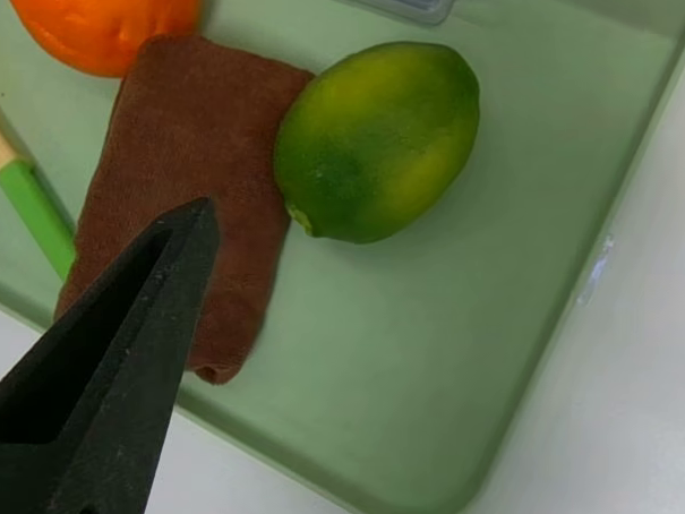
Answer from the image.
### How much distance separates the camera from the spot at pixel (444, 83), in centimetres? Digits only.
26.3

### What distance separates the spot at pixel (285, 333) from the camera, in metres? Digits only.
0.318

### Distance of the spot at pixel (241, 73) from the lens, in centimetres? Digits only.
28.7

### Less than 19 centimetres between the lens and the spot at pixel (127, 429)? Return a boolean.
true

